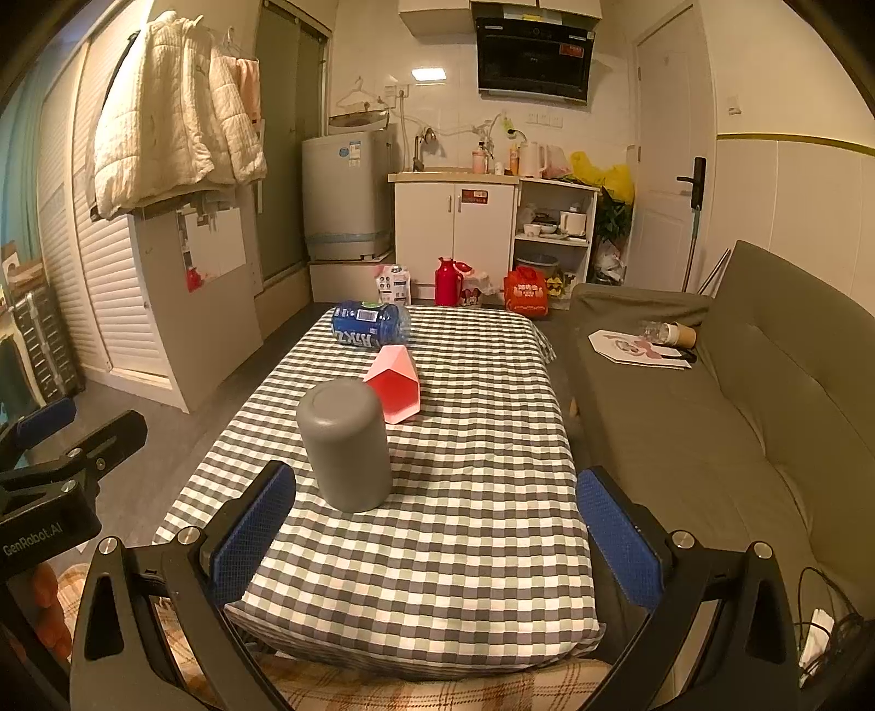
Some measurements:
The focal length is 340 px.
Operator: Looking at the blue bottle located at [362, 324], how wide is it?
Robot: ~7 cm.
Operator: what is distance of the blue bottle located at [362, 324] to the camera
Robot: ~49 cm.
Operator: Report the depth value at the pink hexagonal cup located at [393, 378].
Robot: ~35 cm.
